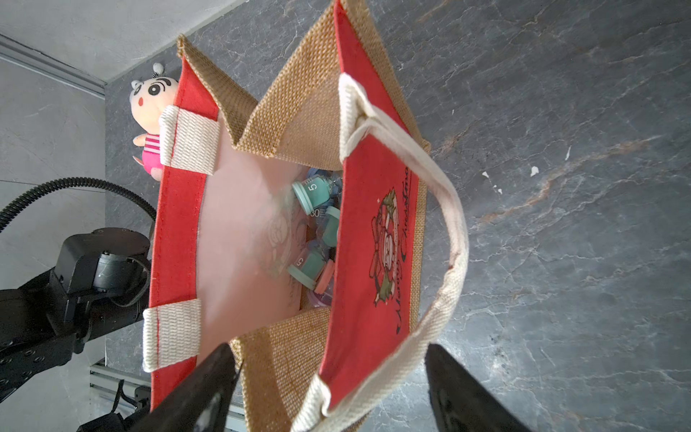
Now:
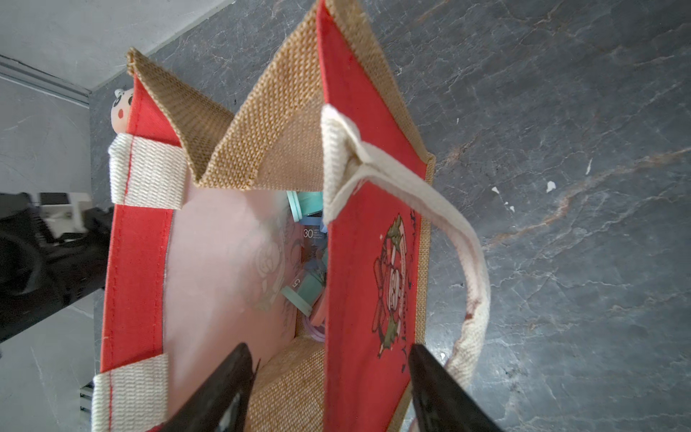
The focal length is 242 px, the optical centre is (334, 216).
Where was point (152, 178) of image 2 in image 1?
[192, 145]
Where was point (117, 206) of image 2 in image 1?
[164, 167]
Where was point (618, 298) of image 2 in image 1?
[590, 270]
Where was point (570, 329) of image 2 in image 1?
[549, 298]
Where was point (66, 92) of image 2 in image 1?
[83, 83]
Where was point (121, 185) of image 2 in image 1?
[168, 149]
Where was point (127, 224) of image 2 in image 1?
[172, 184]
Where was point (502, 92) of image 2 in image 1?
[493, 86]
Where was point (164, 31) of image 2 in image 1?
[180, 26]
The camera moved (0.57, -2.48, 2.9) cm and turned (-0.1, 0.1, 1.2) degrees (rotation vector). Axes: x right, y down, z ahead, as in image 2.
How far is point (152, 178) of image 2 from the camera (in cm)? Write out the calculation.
In image 1: (192, 145)
Lens distortion: small
Without the rotation = (192, 145) rotated by (0.1, -0.1, -1.2) degrees = (190, 147)
Parallax in x = 190 - 152 = 38 px
Pixels from centre = 190 - 334 = -144 px
Depth = (focal length * move right - pixels from centre * move ahead) / parallax = (242 * 0.57 - (-144) * 2.9) / 38 = (137.94 - (-417.6)) / 38 = 555.54 / 38 = 14.6 cm
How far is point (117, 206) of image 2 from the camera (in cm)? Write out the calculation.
In image 1: (164, 167)
Lens distortion: small
Without the rotation = (164, 167) rotated by (0.1, -0.1, -1.2) degrees = (162, 170)
Parallax in x = 162 - 117 = 45 px
Pixels from centre = 162 - 334 = -172 px
Depth = (focal length * move right - pixels from centre * move ahead) / parallax = (242 * 0.57 - (-172) * 2.9) / 45 = (137.94 - (-498.8)) / 45 = 636.74 / 45 = 14.1 cm
